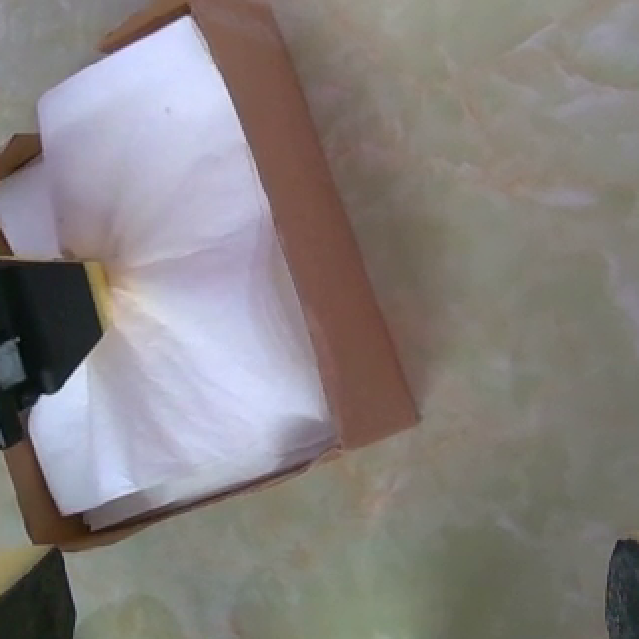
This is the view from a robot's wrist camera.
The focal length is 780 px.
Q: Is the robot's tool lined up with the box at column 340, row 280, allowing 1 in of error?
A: no
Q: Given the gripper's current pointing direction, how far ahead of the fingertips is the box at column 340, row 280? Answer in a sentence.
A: The axial distance from the jaws to the box at column 340, row 280 is 215 mm.
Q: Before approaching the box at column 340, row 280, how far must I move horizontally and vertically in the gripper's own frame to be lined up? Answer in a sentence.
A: The alignment correction needed for the box at column 340, row 280 in the gripper's own frame is 4 mm right and 63 mm down.
